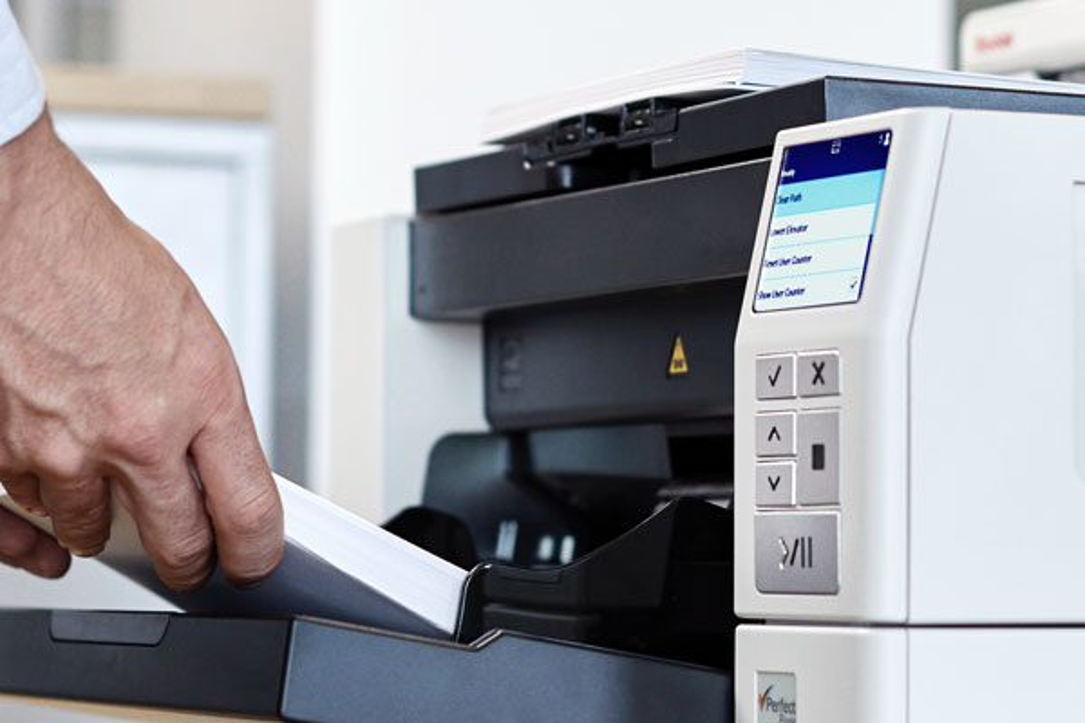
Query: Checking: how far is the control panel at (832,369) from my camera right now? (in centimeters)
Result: 103.9 centimeters.
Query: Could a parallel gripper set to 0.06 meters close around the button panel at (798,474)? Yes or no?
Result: Yes.
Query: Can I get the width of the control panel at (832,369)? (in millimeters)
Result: 71 millimeters.
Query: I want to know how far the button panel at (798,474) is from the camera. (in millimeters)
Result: 1052 millimeters.
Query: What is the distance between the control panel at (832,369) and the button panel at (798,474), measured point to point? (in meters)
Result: 0.047 meters.
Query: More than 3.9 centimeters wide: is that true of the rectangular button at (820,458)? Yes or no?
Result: No.
